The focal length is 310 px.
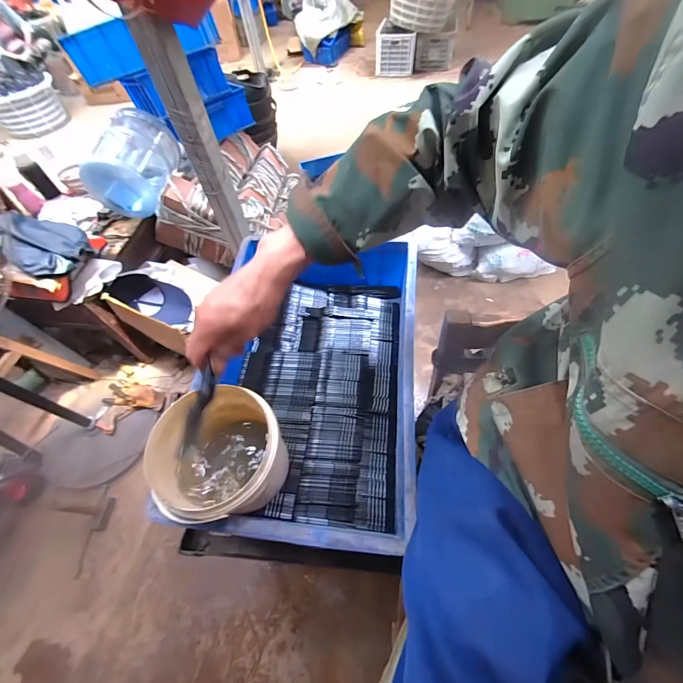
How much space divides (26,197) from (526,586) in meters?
2.145

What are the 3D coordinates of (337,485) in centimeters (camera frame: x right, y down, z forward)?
(-0.7, 23.1, 50.6)

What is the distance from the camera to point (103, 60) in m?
1.203

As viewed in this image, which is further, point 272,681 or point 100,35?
point 100,35

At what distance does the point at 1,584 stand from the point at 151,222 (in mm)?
1442

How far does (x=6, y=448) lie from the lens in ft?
3.815

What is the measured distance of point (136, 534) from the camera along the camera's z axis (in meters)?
1.121

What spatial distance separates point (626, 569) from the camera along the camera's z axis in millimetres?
182

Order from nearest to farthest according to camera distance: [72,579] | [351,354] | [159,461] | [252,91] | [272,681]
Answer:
[159,461], [351,354], [272,681], [72,579], [252,91]

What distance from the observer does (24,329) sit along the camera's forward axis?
3.993 ft

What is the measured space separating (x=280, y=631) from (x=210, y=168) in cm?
148.2

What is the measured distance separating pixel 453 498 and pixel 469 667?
0.112m

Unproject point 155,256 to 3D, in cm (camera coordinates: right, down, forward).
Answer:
(-93.4, -42.5, 157.8)

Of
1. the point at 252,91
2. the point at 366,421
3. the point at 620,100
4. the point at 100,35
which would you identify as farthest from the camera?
the point at 252,91

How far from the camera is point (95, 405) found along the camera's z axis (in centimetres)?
136.8

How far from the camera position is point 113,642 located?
0.963m

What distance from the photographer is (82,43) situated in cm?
116.6

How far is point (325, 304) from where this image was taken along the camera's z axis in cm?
71.1

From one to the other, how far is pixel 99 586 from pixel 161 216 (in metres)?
1.399

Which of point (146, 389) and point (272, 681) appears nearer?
point (272, 681)

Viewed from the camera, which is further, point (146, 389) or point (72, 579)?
point (146, 389)

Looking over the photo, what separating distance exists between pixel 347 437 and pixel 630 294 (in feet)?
1.523

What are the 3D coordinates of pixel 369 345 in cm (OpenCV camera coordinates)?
(5.7, 0.7, 64.0)
